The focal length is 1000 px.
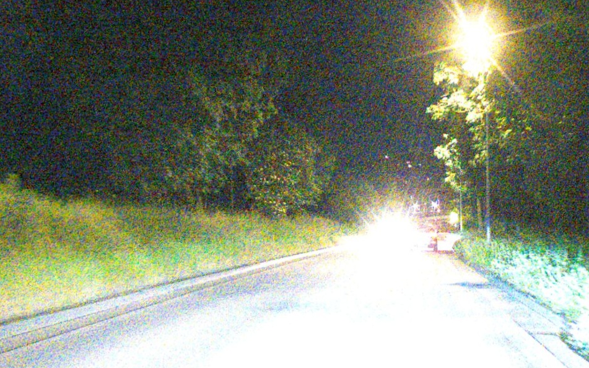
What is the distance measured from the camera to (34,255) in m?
16.3

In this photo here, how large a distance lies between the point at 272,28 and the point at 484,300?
20.0 meters

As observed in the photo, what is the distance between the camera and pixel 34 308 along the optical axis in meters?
15.0

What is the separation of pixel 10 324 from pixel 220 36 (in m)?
23.9

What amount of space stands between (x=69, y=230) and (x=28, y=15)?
14026 millimetres

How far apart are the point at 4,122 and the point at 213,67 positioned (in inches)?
1410

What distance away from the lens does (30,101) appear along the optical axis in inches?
2744

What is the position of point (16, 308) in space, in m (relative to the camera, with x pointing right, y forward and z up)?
(-3.85, 14.54, -1.67)

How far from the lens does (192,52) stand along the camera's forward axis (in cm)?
3596

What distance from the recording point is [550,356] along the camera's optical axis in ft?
37.0

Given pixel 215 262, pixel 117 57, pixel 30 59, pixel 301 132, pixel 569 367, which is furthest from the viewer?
pixel 30 59

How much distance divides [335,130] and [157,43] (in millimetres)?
30265

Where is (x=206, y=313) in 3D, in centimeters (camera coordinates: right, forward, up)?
(-151, 1753, -213)

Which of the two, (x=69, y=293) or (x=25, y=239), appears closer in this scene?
(x=69, y=293)

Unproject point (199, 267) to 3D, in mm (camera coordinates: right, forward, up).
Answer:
(-2455, 26528, -2090)

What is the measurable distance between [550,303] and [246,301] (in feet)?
20.4

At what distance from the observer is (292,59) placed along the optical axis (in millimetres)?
38596

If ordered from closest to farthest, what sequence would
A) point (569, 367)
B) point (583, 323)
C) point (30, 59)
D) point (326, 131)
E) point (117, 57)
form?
1. point (569, 367)
2. point (583, 323)
3. point (117, 57)
4. point (326, 131)
5. point (30, 59)

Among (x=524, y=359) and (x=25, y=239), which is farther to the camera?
(x=25, y=239)

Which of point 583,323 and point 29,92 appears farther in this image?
point 29,92

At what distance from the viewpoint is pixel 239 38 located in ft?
114

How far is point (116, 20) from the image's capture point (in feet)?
105

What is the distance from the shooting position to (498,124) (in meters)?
36.6
